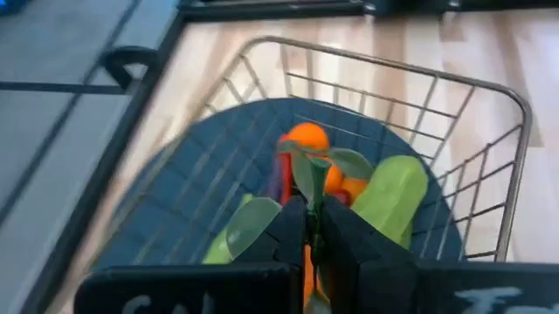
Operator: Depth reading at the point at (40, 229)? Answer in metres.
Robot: about 1.34 m
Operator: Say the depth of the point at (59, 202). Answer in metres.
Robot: about 1.40 m
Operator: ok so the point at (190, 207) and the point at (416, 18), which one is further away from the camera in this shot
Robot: the point at (416, 18)
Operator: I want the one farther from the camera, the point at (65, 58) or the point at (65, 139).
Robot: the point at (65, 58)
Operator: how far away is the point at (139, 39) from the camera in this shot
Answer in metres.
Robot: about 1.96 m
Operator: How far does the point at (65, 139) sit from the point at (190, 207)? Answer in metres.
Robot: about 1.71 m
